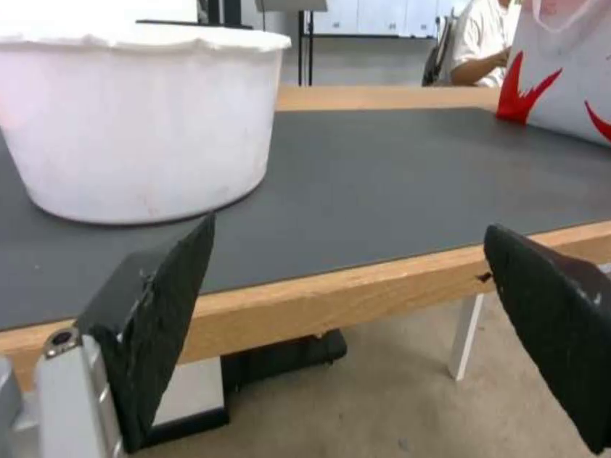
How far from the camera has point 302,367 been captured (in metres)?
1.26

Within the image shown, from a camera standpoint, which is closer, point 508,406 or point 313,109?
point 313,109

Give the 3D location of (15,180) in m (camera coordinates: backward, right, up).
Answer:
(-0.336, -0.267, 0.034)

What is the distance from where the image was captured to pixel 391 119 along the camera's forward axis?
1.900 feet

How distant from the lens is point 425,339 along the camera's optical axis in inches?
54.73

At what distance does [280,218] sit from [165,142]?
0.323 feet

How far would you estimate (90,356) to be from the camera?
0.241ft

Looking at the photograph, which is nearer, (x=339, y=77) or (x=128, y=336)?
(x=128, y=336)

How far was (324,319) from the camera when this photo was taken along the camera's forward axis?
0.25m

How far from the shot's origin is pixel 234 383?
116.5 cm

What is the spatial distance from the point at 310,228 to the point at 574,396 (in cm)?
21.6

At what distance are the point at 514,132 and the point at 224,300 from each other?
508 mm

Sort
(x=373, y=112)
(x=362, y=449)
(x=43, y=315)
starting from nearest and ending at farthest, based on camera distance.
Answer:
1. (x=43, y=315)
2. (x=373, y=112)
3. (x=362, y=449)

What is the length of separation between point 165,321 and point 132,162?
189 millimetres

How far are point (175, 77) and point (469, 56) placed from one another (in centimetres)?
215.3

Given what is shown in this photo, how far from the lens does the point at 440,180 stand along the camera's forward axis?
374 millimetres

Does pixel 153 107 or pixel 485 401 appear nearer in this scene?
pixel 153 107

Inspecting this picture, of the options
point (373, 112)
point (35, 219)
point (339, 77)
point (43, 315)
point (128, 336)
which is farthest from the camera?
point (339, 77)

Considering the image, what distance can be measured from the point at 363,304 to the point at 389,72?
3.54 m

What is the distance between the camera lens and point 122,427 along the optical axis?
0.08 meters

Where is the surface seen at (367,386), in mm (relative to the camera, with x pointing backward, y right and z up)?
(-1209, 216, -410)

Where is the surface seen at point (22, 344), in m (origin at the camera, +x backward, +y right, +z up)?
(-0.186, -0.146, -0.045)

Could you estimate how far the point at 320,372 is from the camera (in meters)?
1.25
